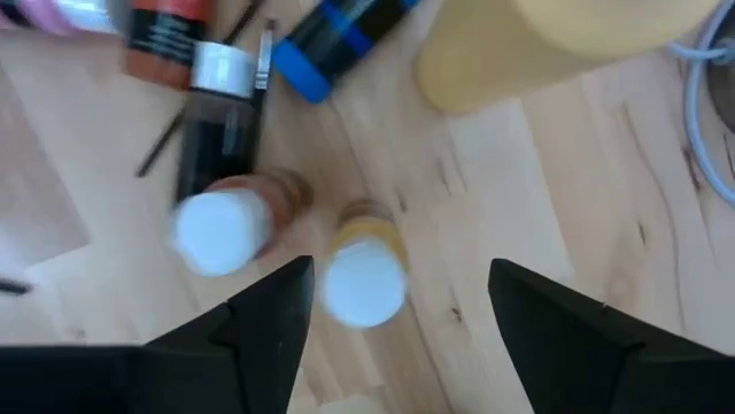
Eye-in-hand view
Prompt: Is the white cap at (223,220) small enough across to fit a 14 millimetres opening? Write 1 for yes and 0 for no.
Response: 0

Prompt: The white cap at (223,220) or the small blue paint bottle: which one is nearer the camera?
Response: The white cap

